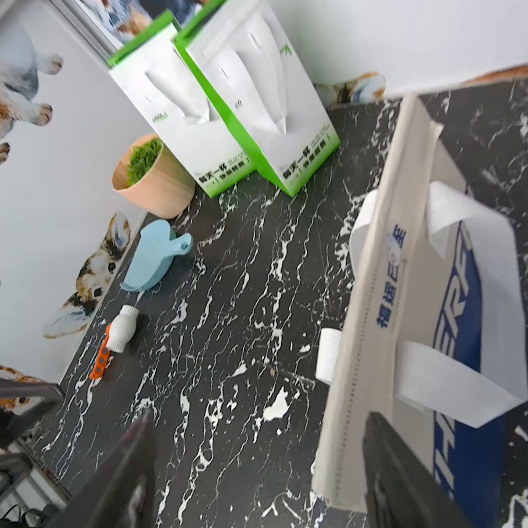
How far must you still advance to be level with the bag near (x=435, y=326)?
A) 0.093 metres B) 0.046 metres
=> A
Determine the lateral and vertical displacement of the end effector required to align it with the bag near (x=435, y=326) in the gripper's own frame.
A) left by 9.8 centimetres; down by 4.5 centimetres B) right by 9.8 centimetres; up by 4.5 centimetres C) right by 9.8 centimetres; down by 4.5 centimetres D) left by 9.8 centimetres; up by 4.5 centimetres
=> C
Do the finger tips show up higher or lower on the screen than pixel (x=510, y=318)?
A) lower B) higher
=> A
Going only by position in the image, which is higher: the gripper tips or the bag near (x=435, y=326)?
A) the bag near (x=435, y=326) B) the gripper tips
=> A
